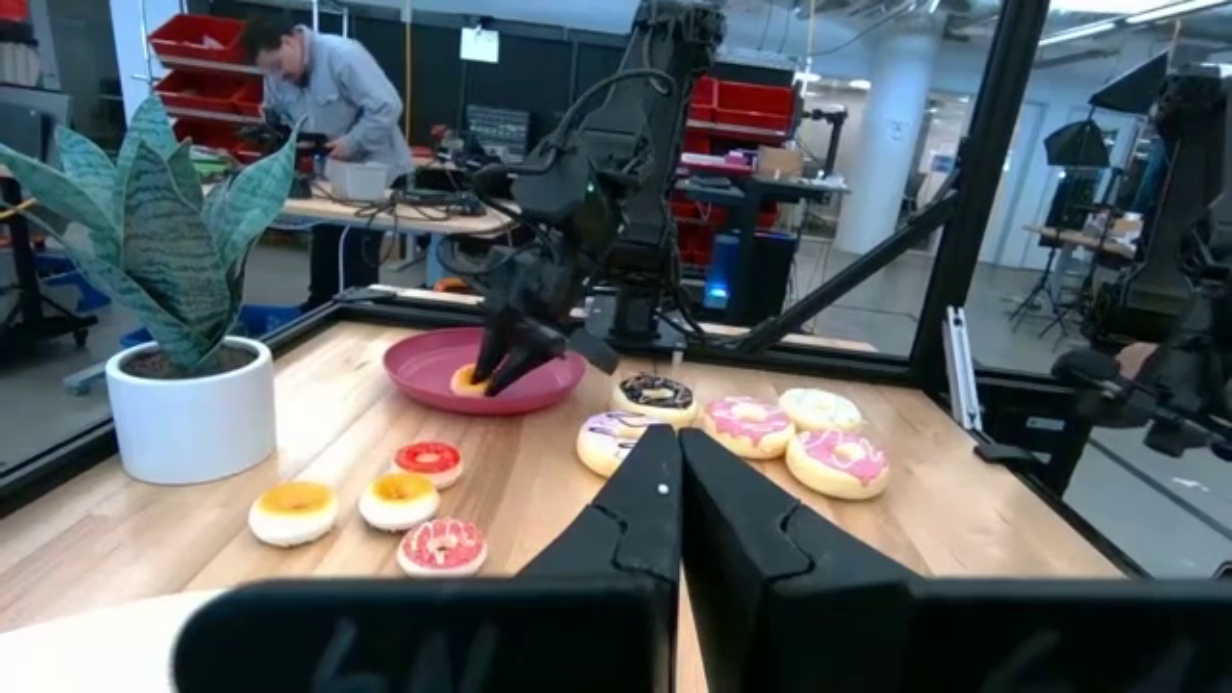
Find the true width of the donut near (836,462). Report lengths in cm.
7.8 centimetres.
Give the depth of the donut near (836,462) relative to the camera. Report lengths in cm.
49.1 centimetres.
